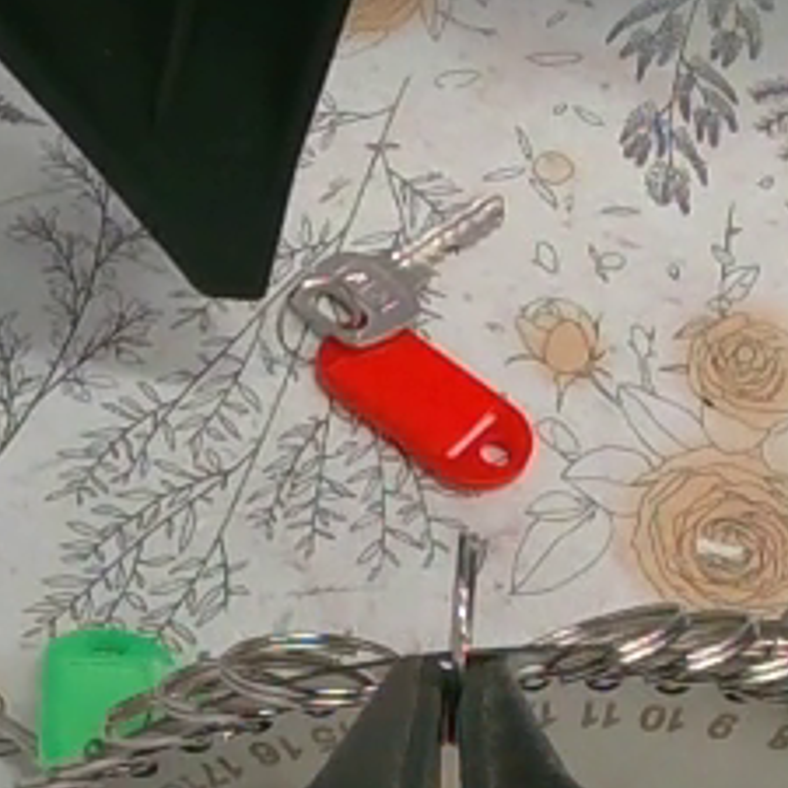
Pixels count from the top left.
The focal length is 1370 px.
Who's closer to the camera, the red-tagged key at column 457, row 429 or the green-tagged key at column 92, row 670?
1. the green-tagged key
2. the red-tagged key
1
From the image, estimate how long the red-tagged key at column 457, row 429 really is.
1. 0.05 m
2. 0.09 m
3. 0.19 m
1
